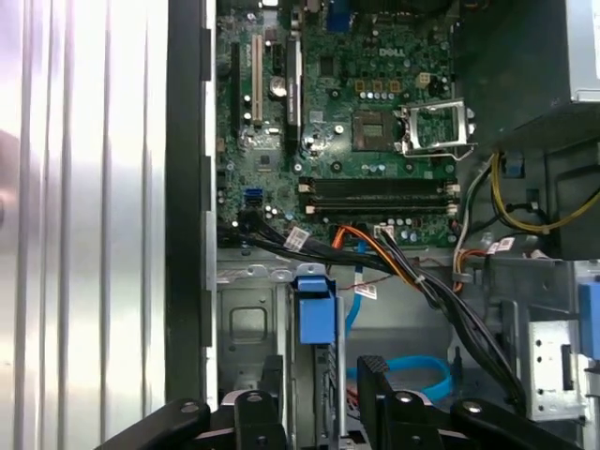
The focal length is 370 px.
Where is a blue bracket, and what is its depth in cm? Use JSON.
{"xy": [315, 290], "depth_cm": 22.2}
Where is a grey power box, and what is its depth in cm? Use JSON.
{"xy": [528, 53], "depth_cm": 28.4}
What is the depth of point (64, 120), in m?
0.375
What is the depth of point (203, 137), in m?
0.213
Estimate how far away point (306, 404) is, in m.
0.226
